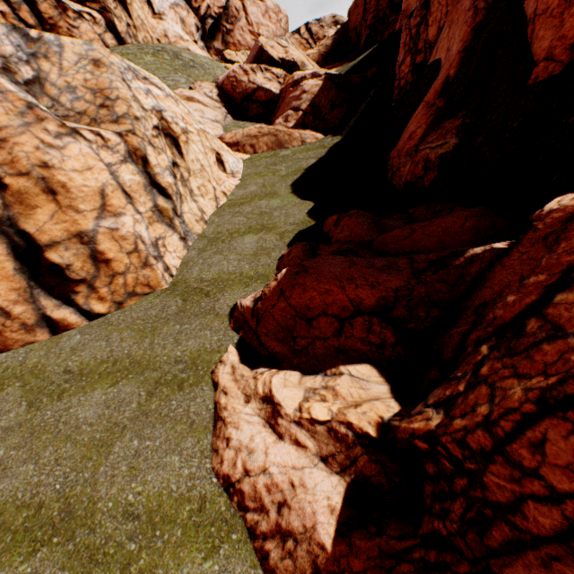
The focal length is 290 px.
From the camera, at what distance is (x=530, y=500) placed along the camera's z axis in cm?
267

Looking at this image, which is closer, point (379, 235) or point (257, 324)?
point (257, 324)

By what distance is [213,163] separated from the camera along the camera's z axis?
45.9 feet

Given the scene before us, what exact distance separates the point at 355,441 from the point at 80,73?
13.8 m

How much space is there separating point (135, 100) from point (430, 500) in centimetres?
1378

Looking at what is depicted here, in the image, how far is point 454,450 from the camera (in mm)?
3309

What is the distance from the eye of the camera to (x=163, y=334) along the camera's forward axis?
26.1 feet

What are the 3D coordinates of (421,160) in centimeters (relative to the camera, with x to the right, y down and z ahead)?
(469, -441, 997)

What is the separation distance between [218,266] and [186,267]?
49.5 inches

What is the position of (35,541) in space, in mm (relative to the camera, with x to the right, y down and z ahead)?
(-4188, 4232, 4777)

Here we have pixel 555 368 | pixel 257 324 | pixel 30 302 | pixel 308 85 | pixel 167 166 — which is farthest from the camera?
pixel 308 85

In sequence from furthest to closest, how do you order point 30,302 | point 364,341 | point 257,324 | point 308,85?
point 308,85, point 30,302, point 257,324, point 364,341

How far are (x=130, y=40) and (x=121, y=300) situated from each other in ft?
170

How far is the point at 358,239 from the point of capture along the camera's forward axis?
28.9ft

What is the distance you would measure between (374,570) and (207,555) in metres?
2.56

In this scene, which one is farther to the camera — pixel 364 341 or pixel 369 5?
pixel 369 5

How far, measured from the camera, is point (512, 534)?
273 centimetres

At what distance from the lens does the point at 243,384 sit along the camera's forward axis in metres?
6.28

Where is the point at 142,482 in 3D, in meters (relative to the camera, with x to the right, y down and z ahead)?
(-2.64, 3.57, 5.23)

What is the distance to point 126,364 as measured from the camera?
7.34 metres

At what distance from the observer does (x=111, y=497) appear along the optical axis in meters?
5.11

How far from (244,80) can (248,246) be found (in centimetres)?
2374

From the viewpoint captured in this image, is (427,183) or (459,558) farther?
(427,183)
